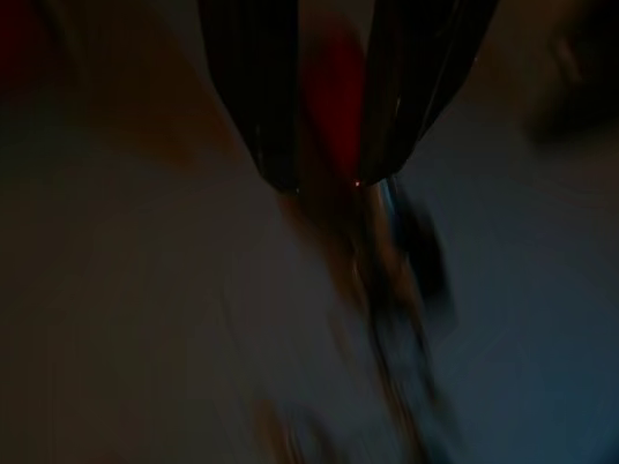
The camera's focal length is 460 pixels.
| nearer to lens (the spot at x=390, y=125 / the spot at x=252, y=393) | The spot at x=390, y=125. |
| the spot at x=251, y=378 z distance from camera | 109 mm. |
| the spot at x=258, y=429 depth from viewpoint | 107 mm. |
